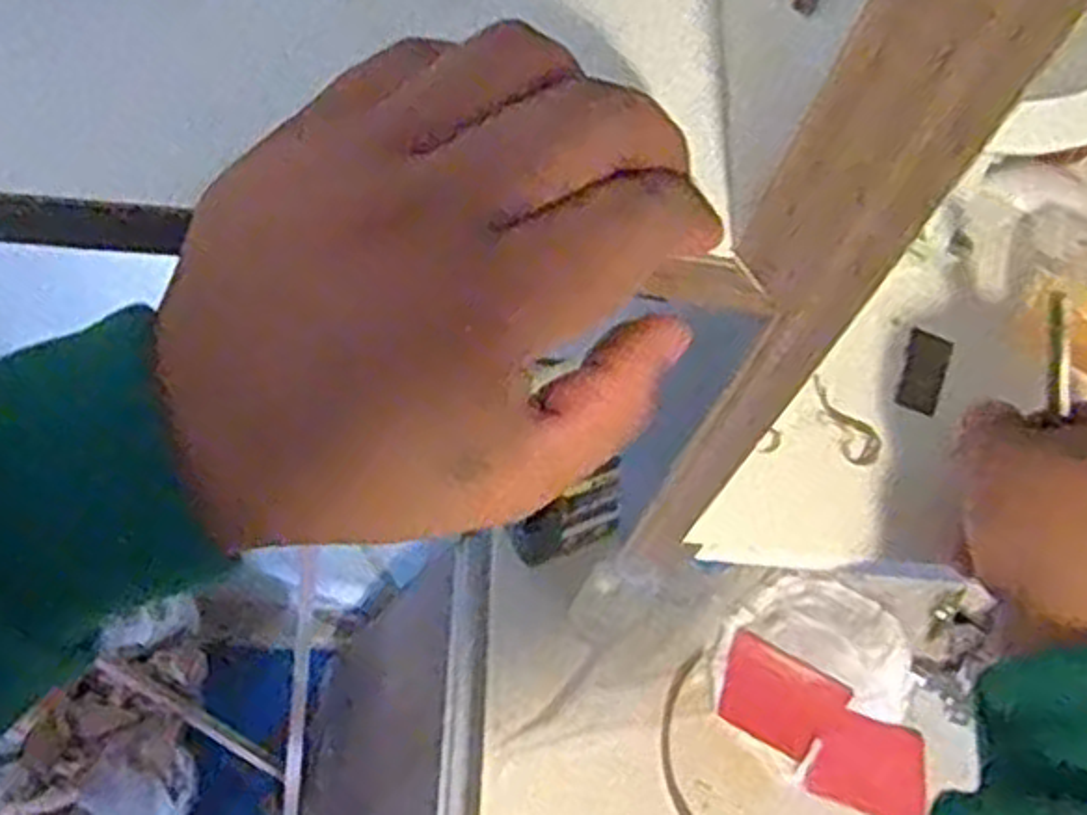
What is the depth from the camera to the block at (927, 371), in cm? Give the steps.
Opposite edges: (933, 333), (911, 410)
Physical span across the line of sight ≈ 3.5 cm
Span in pixels = √((933 − 911)² + (410 − 333)²) = 80 px
Focal length ≈ 1130 px
Depth = focal length × physical span ÷ span in pixels = 1130 × 3.5 ÷ 80 = 49.4 cm
